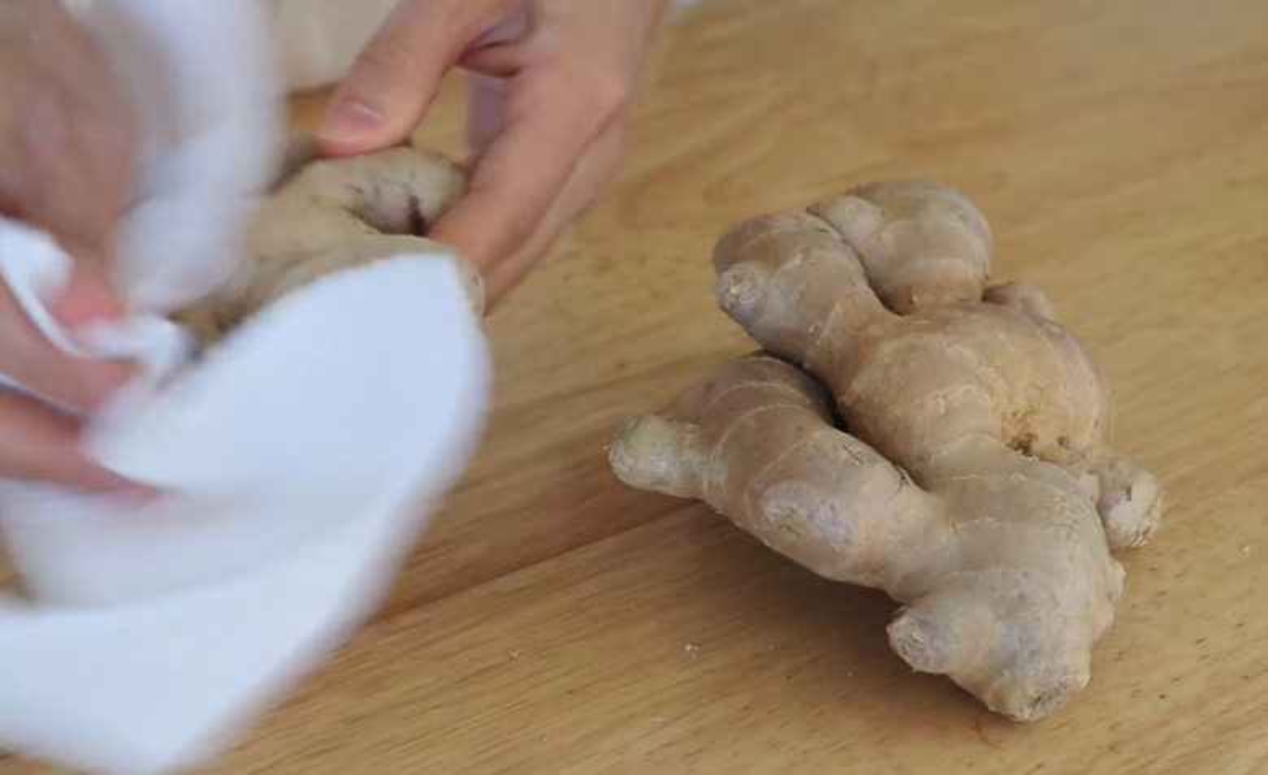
> depth from camera for the ginger root @ <912, 441>
(Unit: centimetres) Round it. Don't use digits.
Fifty-two centimetres.
